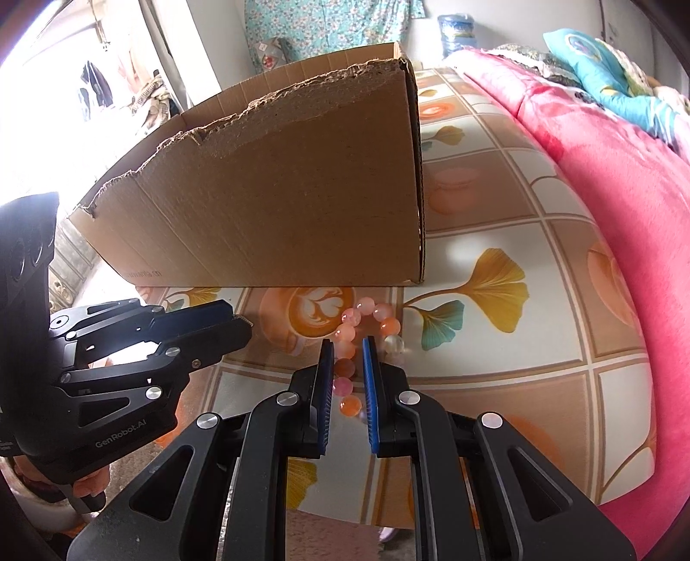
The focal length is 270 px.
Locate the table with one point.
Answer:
(496, 242)

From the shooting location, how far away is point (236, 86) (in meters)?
0.23

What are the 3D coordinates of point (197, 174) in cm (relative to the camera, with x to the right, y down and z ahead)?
(-6.8, -4.8, 9.4)

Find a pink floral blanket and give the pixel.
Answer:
(604, 173)

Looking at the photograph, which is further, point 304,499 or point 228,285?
point 228,285

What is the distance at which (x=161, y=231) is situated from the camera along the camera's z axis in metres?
0.13

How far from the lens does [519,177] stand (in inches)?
6.31

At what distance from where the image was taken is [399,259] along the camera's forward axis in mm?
127

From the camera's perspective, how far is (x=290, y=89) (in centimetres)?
6.5

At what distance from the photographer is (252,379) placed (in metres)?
0.13

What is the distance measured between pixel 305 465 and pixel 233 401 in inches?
2.13

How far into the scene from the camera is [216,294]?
0.18 metres

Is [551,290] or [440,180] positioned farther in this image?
[440,180]

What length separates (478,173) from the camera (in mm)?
175

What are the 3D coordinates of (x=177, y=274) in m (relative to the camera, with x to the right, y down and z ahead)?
(-0.136, -0.007, 0.172)

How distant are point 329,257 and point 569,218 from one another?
0.523ft

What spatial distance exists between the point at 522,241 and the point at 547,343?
65mm

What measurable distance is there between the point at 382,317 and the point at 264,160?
93 mm

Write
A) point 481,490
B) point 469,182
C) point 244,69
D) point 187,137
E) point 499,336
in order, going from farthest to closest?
point 244,69 > point 469,182 > point 499,336 > point 187,137 > point 481,490
